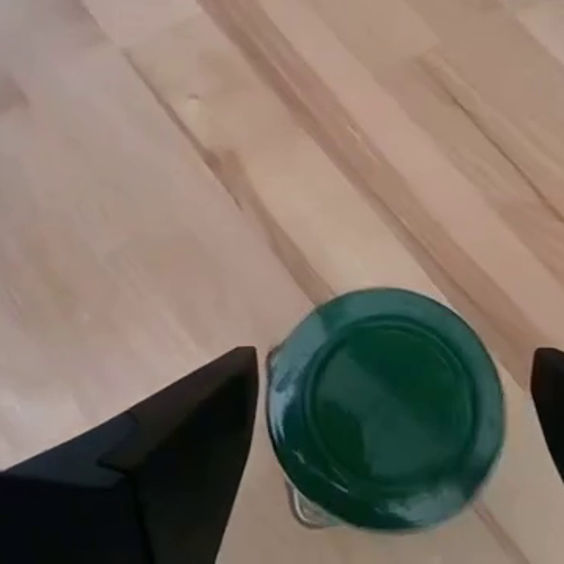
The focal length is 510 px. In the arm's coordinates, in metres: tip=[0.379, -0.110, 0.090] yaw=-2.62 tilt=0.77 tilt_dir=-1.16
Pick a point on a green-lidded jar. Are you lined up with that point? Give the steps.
Green-lidded jar: pixel (384, 386)
Going straight down, the gripper lands at: (398, 375)
Gap right in the picture ≈ -0.006 m
Gap up in the picture ≈ -0.006 m
Picture right, in the arm's axes = (cos(yaw), sin(yaw)) = (cos(-2.62), sin(-2.62)) = (-0.867, -0.498)
Picture up, in the arm's axes = (-sin(yaw), cos(yaw)) = (0.498, -0.867)
Move = gap right · picture right + gap up · picture up = -0.006 · (-0.867, -0.498) + (-0.006) · (0.498, -0.867) = (0.002, 0.008) m
Goal = tip + move = (0.379, -0.110) + (0.002, 0.008) = (0.381, -0.102) m
Length of the move = √(0.002² + 0.008²) = 0.008 m
Lined up (within 0.02 m)? 0.008 < 0.02, so yes
